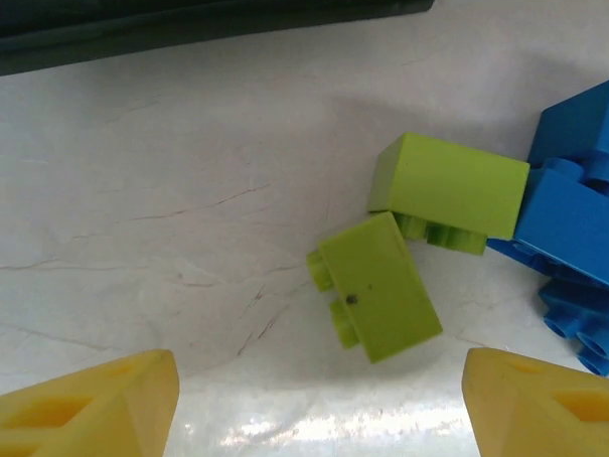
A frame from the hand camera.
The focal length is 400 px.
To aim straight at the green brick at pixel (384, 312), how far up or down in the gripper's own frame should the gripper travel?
Measured in the wrist cam image, the green brick at pixel (384, 312)'s vertical distance from the end effector's aim line is 13mm up.
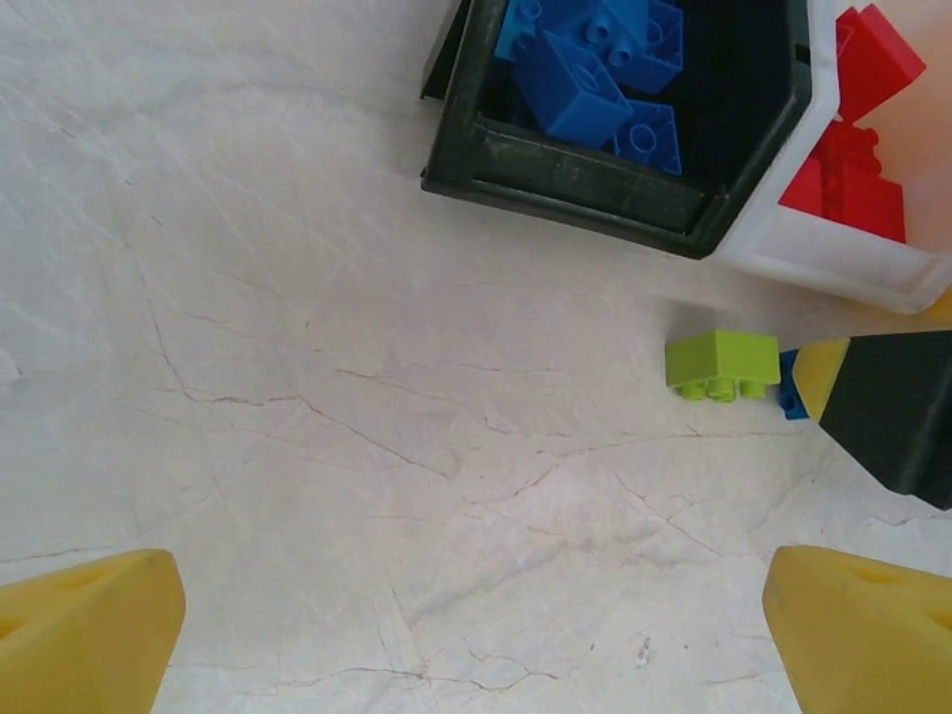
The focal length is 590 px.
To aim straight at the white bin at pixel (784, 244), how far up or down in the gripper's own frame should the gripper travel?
Measured in the wrist cam image, the white bin's vertical distance from the end effector's aim line is 12mm up.
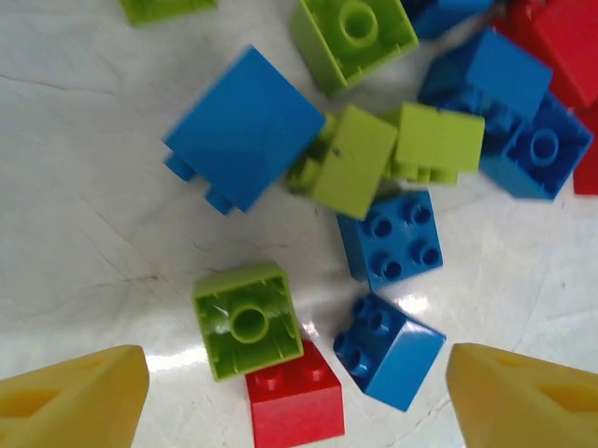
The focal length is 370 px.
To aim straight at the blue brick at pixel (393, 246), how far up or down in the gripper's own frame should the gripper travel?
Measured in the wrist cam image, the blue brick at pixel (393, 246)'s vertical distance from the end effector's aim line is 6mm up.
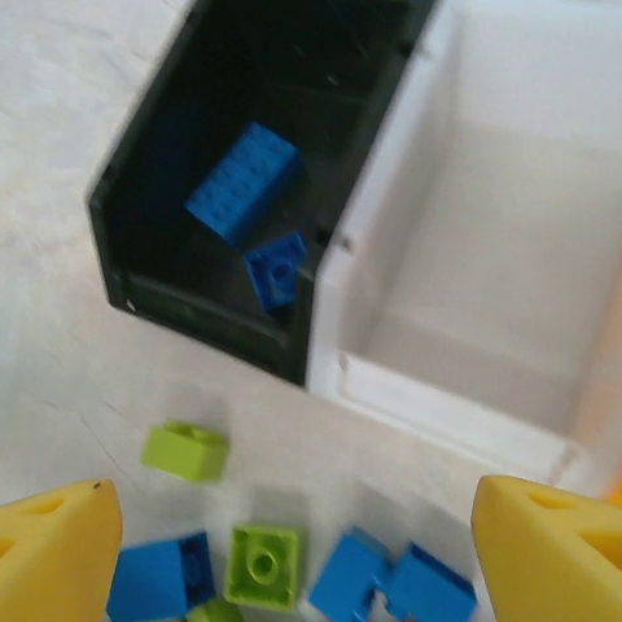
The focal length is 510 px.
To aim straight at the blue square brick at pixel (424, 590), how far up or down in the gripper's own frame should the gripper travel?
Measured in the wrist cam image, the blue square brick at pixel (424, 590)'s vertical distance from the end effector's aim line is 113mm down.
